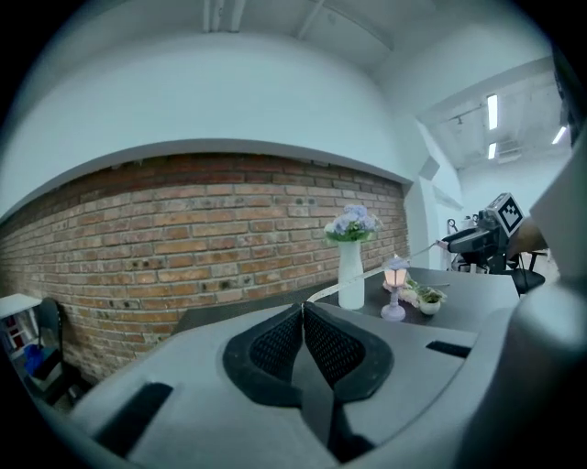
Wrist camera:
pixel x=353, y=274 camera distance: 429 millimeters
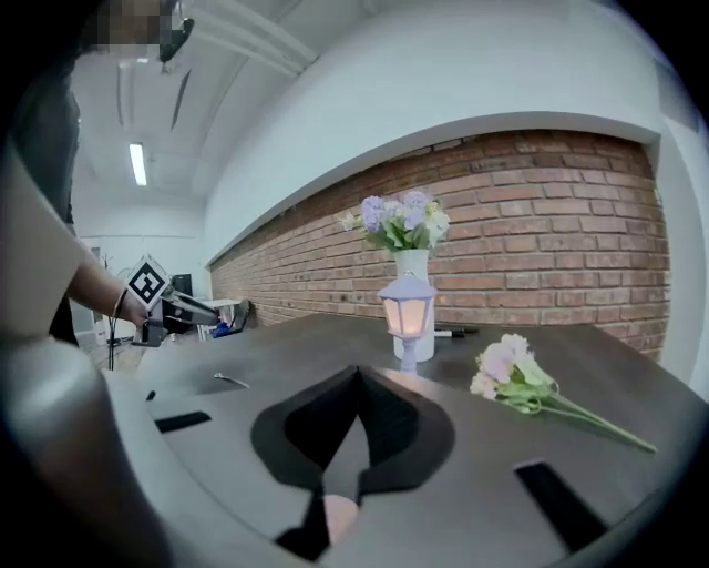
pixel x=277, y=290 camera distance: 1219 millimeters
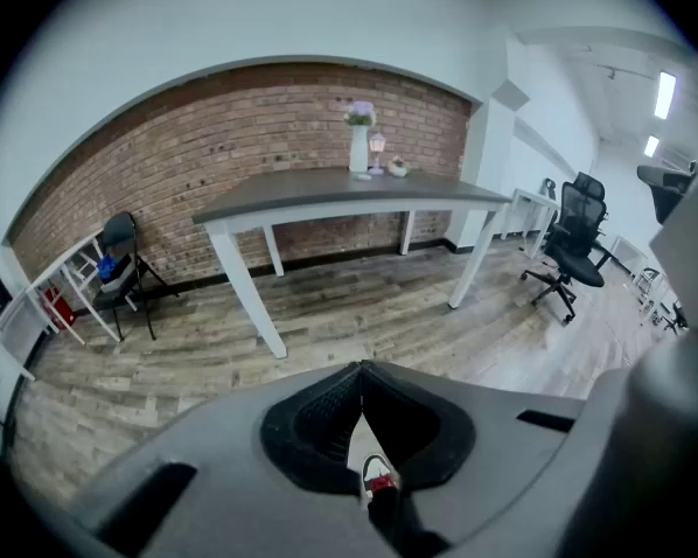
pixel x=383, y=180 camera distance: 616 millimeters
